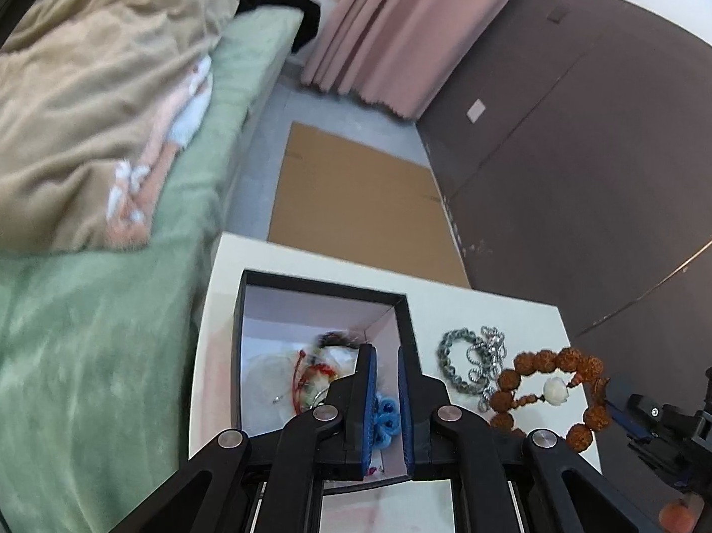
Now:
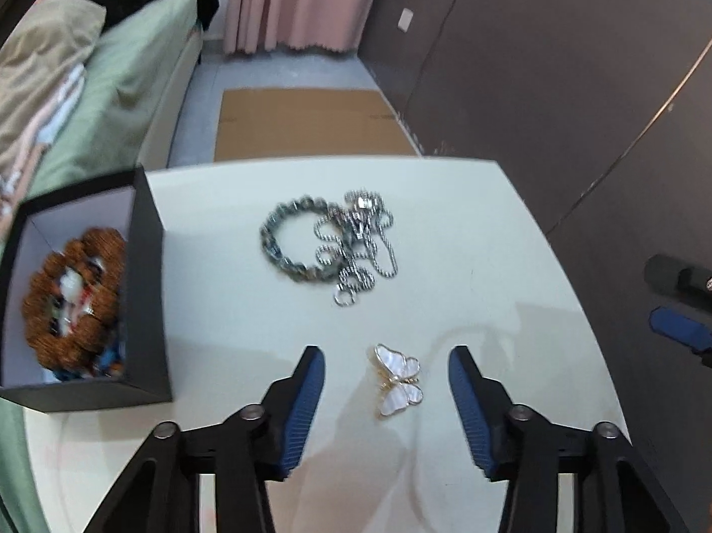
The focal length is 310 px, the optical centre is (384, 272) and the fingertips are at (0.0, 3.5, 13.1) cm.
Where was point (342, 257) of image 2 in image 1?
[486, 379]
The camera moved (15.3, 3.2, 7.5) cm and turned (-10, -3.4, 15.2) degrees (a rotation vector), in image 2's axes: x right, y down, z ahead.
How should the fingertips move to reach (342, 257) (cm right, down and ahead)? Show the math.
In image 1: (486, 379)
Lens distortion: too large to triangulate
Estimated depth ≈ 19.4 cm
Right of the camera = (x - centre x) × depth / focal length = (342 - 384) × 19.4 / 310 = -2.6 cm
Down from the camera = (y - centre y) × depth / focal length = (257 - 272) × 19.4 / 310 = -0.9 cm
Offset = (right, down, depth) - fingertips = (-2.6, -0.9, 19.4) - (0.0, 3.5, 13.1) = (-2.6, -4.4, 6.3) cm
Between the fingers? no
